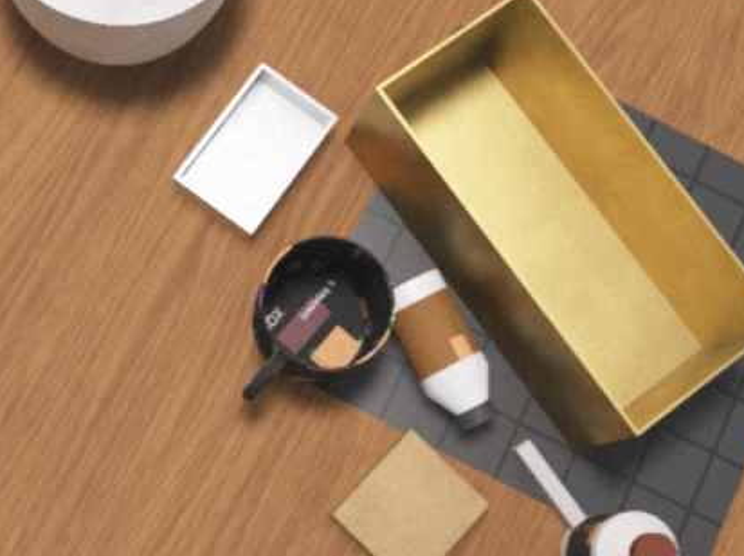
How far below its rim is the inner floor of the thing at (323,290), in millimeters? 95 mm.
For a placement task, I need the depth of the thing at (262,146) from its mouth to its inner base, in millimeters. 31 mm.
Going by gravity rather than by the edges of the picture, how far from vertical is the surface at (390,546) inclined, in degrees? 90°.
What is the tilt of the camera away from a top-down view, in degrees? 15°.
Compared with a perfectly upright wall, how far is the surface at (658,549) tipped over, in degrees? 90°.
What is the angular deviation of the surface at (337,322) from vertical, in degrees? 90°.
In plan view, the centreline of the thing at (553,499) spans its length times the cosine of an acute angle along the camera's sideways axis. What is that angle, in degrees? 53°.
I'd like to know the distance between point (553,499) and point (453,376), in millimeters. 120 mm.
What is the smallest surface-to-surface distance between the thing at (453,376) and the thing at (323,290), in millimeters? 7 mm.
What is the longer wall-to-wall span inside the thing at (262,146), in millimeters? 107 mm.
